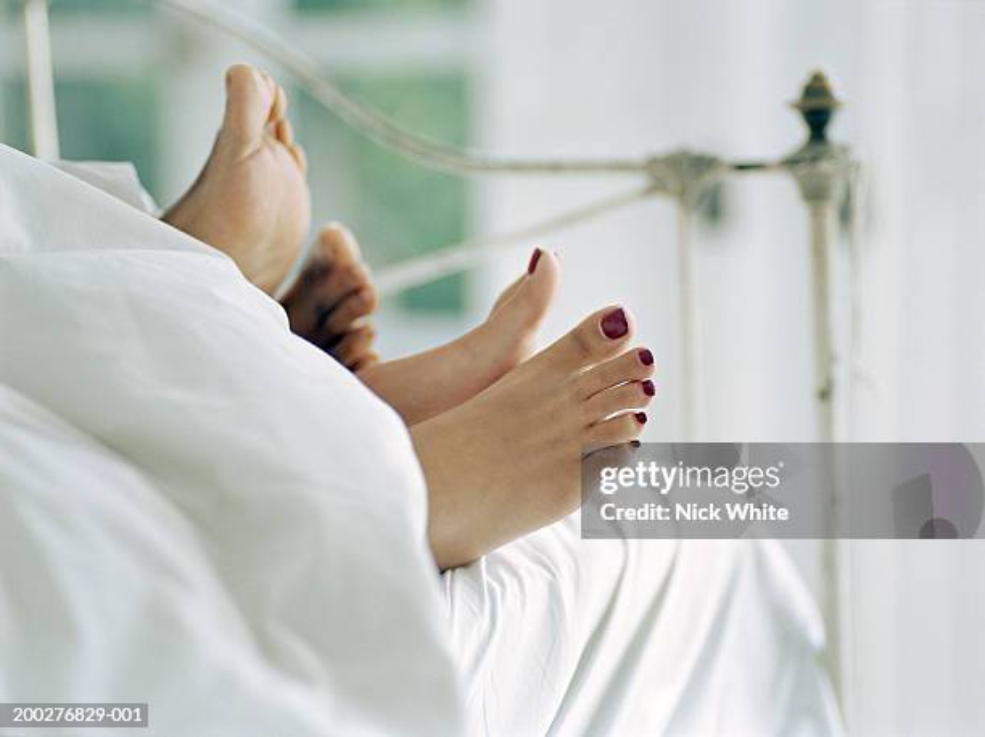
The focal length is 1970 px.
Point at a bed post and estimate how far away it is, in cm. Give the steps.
Location: (823, 211)
Edges: (818, 71), (842, 704)
Size in pixels = √((842 − 818)² + (704 − 71)²) = 633 px
Physical size ≈ 66.3 cm
Distance from the camera = focal length × physical size ÷ size in pixels = 1970 × 66.3 ÷ 633 = 206.3 cm
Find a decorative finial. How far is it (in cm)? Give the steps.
Location: (816, 107)
Edges: (816, 71), (816, 142)
Size in pixels = 142 − 71 = 71 px
Physical size ≈ 7.5 cm
Distance from the camera = focal length × physical size ÷ size in pixels = 1970 × 7.5 ÷ 71 = 208.1 cm
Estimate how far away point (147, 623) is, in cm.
134.6
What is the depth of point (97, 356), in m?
1.468
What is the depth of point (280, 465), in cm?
141.7
